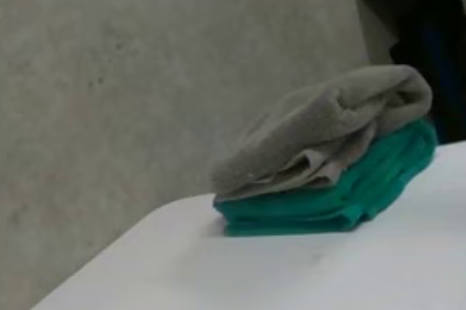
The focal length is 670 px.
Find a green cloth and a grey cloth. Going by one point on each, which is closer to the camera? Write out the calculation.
Green cloth: pixel (399, 156), depth ≈ 68.3 cm
Grey cloth: pixel (322, 127), depth ≈ 60.5 cm
Compare the depths: 60.5 < 68.3
Answer: grey cloth
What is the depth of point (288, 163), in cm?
66.1
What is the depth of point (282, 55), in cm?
140.1
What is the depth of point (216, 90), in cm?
119.9
